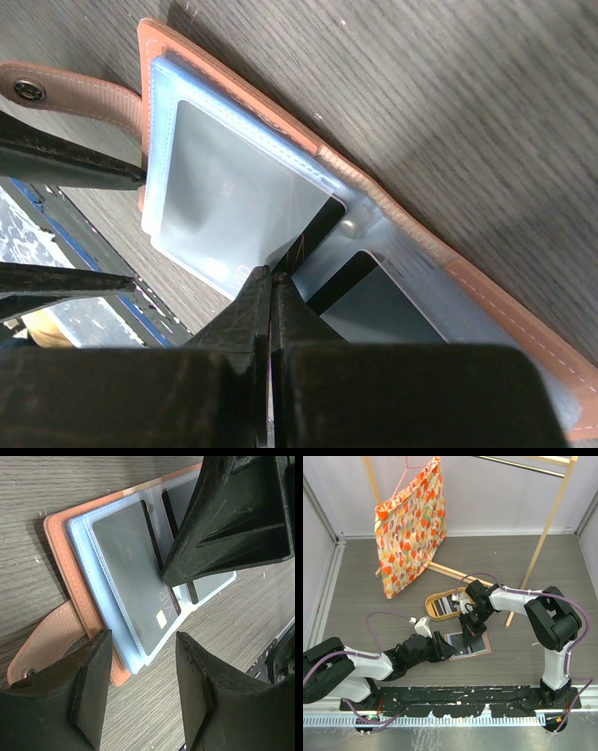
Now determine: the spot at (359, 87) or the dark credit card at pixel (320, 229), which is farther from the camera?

the dark credit card at pixel (320, 229)

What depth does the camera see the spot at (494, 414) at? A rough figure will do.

about 0.03 metres

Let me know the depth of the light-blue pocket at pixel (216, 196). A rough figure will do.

about 0.13 metres

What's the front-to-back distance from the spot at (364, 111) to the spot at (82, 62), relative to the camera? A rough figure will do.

about 0.06 metres

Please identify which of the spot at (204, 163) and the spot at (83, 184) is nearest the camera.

the spot at (204, 163)

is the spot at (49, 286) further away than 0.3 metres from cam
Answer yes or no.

no

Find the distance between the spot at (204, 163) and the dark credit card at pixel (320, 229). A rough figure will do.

about 0.04 metres

